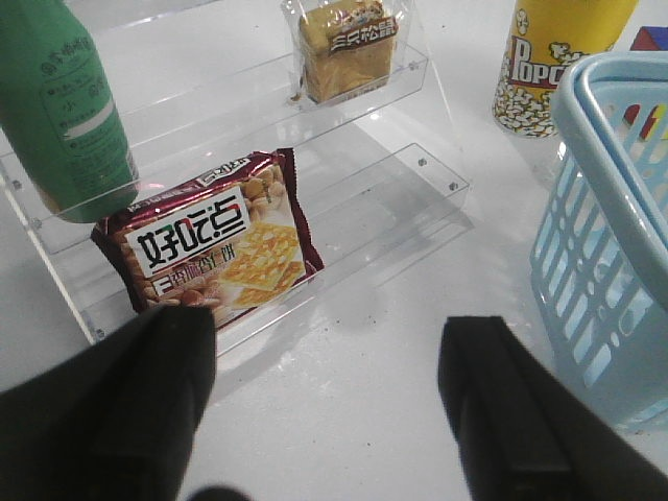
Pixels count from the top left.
check: width of the dark brown snack packet at column 221, row 242 < 8.4 centimeters? (yes/no)

no

In terms of depth, which comes first from the camera: the popcorn cup or the green bottle? Answer in a sentence.

In the depth comparison of the popcorn cup and the green bottle, the closer one is the green bottle.

